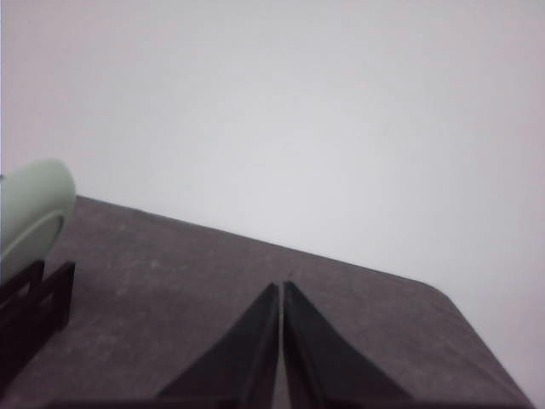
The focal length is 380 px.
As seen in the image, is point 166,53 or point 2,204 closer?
point 2,204

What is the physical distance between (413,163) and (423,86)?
0.139m

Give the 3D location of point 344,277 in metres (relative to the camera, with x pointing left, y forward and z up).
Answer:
(-0.122, 0.728, -0.140)

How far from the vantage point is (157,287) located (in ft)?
1.747

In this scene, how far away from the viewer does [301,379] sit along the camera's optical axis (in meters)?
0.083

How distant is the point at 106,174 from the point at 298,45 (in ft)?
1.406

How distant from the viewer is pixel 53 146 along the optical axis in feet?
2.370

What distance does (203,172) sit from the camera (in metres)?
0.738

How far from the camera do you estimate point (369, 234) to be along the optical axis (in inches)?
30.66

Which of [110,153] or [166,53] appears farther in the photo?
[110,153]

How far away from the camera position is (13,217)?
0.282 metres

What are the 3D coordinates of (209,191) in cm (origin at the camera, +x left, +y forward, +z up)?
(13.6, 74.9, 2.4)

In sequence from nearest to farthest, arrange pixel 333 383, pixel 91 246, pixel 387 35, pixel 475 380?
pixel 333 383
pixel 475 380
pixel 91 246
pixel 387 35

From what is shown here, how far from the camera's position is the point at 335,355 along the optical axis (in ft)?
0.263

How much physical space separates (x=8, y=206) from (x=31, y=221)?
2.7cm

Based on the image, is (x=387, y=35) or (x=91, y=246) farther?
(x=387, y=35)

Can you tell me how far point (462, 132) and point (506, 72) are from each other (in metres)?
0.121

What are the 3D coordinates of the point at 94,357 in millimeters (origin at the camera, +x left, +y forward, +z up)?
(188, 391, -156)

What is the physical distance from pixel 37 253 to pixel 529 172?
0.803m

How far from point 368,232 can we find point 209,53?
1.479 ft

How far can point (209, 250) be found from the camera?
68.0 cm

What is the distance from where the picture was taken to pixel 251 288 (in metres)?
0.598

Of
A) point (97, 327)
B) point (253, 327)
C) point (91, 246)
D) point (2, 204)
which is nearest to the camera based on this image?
point (253, 327)
